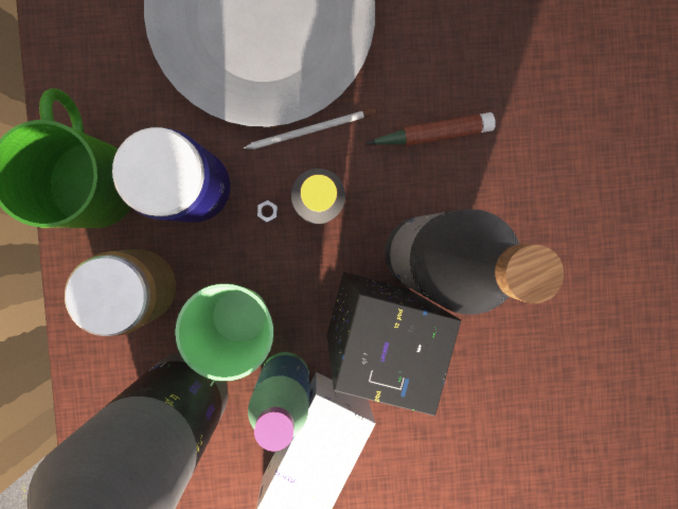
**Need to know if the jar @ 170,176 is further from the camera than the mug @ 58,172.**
nope

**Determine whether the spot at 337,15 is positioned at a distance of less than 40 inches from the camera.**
yep

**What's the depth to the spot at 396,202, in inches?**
22.7 inches

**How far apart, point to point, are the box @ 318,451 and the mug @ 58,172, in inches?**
14.8 inches

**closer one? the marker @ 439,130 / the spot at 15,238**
the marker @ 439,130

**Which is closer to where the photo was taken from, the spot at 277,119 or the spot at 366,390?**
the spot at 366,390

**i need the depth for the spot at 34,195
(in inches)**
20.4 inches

